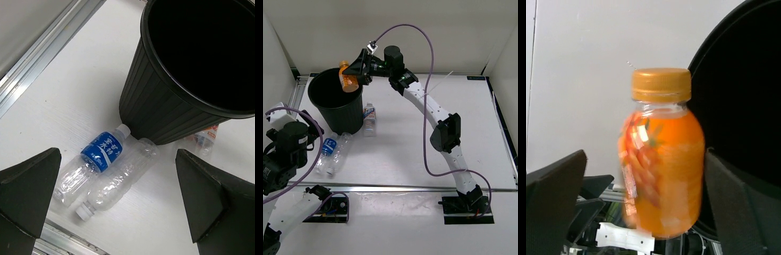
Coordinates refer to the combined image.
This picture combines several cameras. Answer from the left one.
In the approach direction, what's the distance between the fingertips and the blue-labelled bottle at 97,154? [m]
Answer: roughly 0.140m
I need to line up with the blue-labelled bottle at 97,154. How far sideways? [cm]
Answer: 4.8cm to the left
